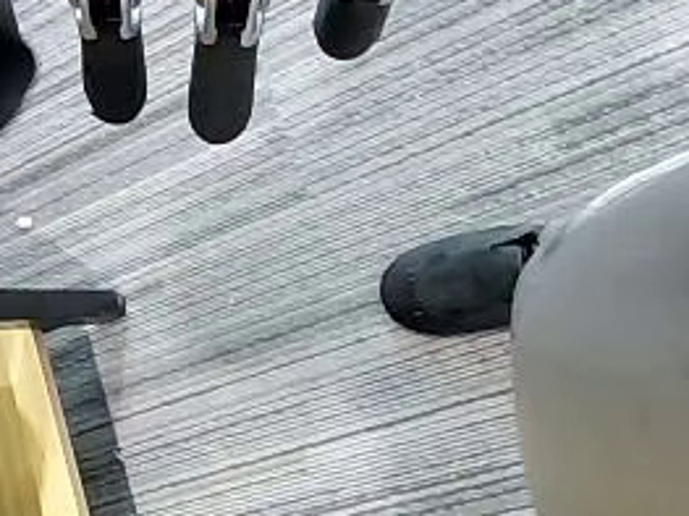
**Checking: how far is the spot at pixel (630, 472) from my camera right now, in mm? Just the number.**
171

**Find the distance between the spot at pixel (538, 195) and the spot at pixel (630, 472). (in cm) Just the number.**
42.0

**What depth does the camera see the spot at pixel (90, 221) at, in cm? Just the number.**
66.4

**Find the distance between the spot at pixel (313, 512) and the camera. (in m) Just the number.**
0.615

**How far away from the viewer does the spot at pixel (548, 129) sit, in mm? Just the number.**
574

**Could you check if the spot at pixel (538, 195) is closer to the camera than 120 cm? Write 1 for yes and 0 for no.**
1

